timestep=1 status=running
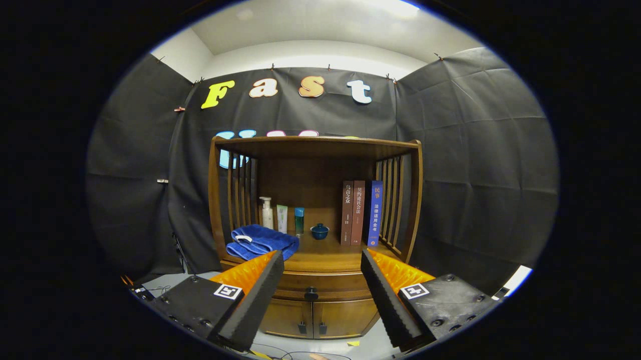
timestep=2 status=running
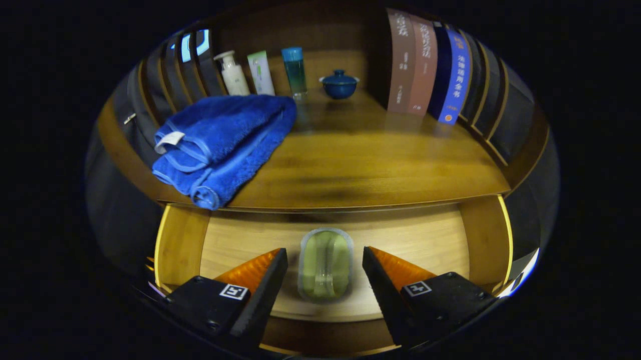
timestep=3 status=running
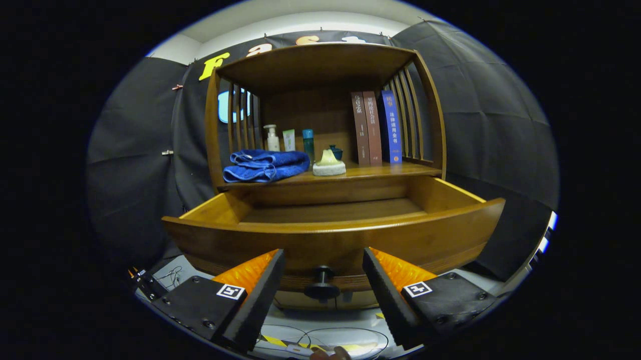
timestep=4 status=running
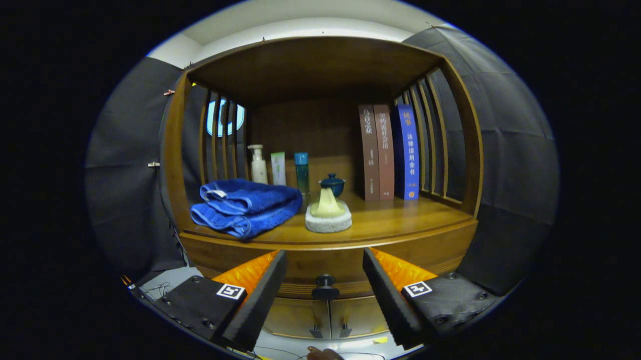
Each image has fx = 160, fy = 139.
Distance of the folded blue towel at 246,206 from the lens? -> 23.7 centimeters
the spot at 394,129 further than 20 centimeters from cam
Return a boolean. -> true
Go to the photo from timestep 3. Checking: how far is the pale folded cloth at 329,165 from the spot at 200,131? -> 116.6 centimeters
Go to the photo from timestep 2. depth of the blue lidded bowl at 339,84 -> 22.4 centimeters
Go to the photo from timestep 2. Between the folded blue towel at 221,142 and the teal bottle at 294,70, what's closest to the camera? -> the folded blue towel
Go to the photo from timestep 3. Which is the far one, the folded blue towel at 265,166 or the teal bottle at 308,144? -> the teal bottle
